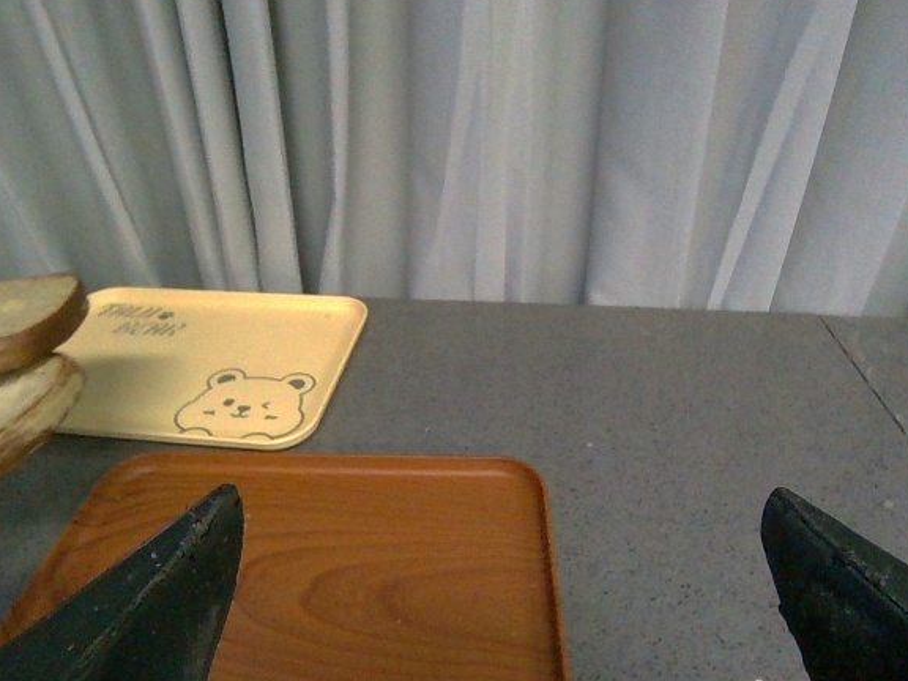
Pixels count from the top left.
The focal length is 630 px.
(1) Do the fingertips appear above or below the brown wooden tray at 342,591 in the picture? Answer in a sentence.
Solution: In the picture, the fingertips are above the brown wooden tray at 342,591.
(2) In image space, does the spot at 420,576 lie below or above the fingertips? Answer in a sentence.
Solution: The spot at 420,576 appears below the fingertips in the picture.
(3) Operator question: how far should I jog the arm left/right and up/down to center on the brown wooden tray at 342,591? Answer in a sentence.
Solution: To point right at the brown wooden tray at 342,591, I need to shift 2.8 inches to the left and 9.1 inches down.
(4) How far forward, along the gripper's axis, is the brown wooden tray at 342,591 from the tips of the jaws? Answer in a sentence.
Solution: The remaining forward travel before the fingers are even with the brown wooden tray at 342,591 is 6.9 inches.
